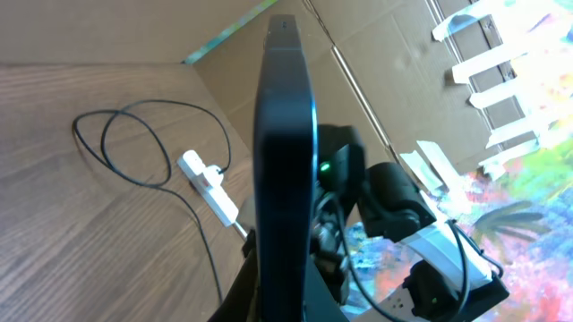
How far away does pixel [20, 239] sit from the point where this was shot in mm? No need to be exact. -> 350
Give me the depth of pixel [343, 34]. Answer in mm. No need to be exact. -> 906
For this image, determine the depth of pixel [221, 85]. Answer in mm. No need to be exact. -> 1016
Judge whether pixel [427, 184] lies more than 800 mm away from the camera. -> Yep.
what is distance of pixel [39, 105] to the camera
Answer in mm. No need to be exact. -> 455
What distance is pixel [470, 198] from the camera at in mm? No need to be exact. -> 1010
